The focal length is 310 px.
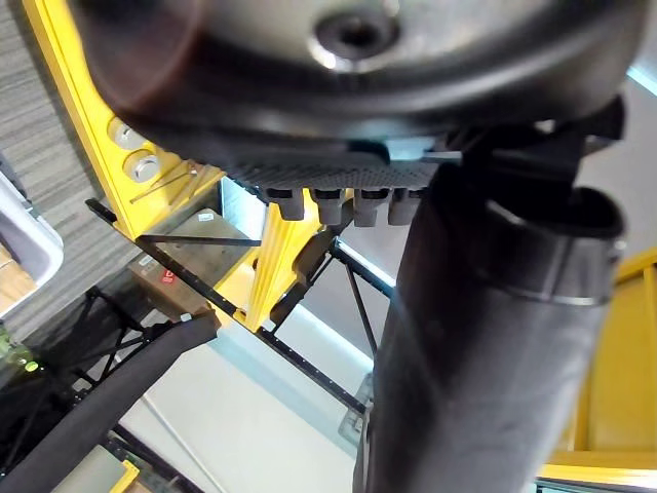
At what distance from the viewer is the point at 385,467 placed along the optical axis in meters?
0.070

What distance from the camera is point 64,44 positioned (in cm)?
49.3

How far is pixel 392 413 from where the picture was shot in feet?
0.212

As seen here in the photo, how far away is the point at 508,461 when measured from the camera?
52 mm

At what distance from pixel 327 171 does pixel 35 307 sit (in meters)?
1.465

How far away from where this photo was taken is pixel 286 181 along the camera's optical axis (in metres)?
0.072

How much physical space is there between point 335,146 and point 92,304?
5.371 feet

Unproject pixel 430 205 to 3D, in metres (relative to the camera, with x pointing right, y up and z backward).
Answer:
(0.016, 0.010, -0.054)

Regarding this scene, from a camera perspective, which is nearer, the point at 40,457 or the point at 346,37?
the point at 346,37

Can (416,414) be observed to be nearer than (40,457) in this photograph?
Yes

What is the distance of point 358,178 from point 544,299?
0.138ft

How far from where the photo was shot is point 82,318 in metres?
1.300

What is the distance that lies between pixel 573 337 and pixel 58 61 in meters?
0.767

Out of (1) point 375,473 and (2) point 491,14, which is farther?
(1) point 375,473

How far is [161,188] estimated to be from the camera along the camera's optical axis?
926 mm

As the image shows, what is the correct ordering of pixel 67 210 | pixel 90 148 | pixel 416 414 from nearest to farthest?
pixel 416 414 → pixel 90 148 → pixel 67 210

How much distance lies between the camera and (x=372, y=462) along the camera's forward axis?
2.97 inches

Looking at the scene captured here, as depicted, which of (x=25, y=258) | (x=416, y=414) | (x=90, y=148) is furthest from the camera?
(x=90, y=148)

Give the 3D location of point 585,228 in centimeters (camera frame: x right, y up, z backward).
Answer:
(3.3, 0.5, -4.2)

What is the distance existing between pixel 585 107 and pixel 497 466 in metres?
0.059

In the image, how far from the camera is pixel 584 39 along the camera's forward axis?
0.037 meters

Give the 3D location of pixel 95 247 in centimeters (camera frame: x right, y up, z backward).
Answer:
(-91.2, 6.7, -113.6)

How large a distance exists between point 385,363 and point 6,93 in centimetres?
99.6
